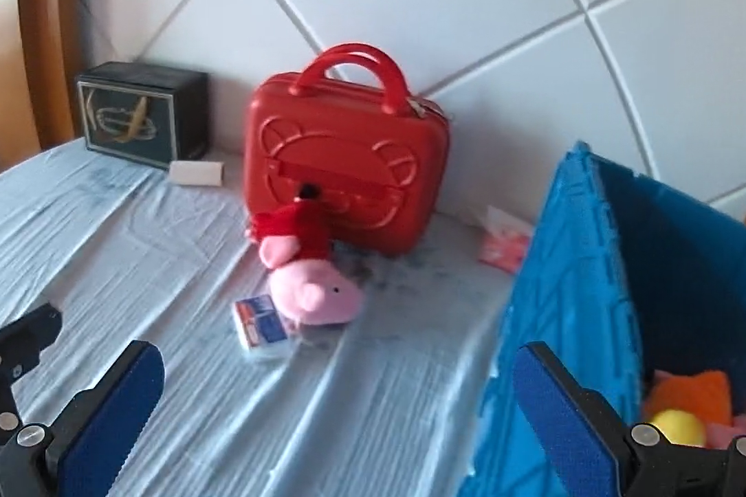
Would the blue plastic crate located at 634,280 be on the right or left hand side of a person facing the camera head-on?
left
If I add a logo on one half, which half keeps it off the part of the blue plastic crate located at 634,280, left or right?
left
